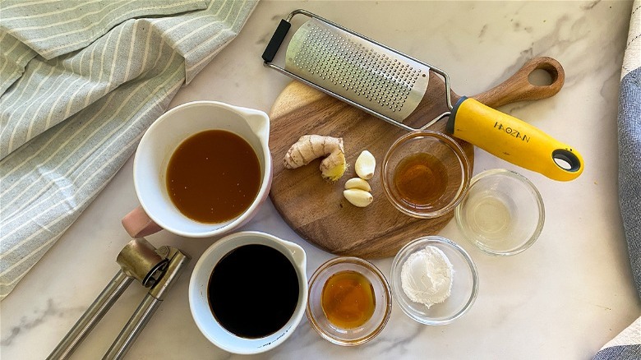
For the glass bowl with clear liquid @ (x=501, y=212), the width is 0.07 m.
The longest measurement of the stainless steel utensil @ (x=405, y=94) is around 0.28 m.
From the viewpoint of this photo, the white ceramic pitcher @ (x=163, y=150) is 0.60 m away.
